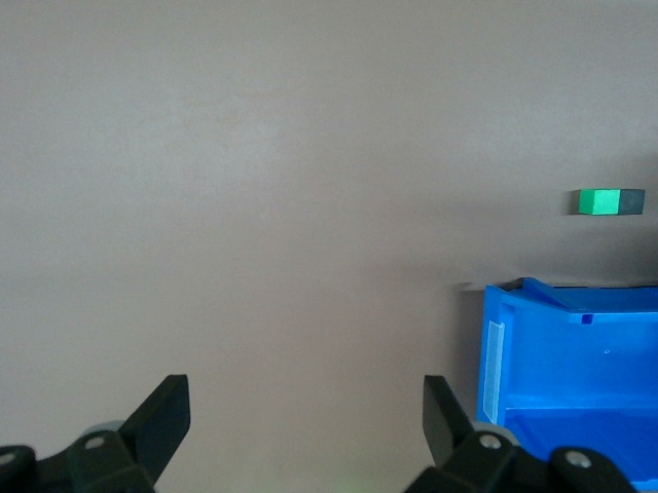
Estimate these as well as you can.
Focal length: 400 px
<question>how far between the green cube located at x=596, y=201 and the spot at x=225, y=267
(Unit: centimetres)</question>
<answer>Approx. 54.8 centimetres</answer>
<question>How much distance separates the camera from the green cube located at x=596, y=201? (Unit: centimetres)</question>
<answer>Approx. 55.5 centimetres</answer>
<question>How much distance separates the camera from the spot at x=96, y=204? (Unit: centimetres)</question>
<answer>Approx. 60.3 centimetres</answer>
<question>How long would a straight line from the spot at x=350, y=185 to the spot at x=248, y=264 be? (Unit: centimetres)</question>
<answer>Approx. 19.6 centimetres</answer>
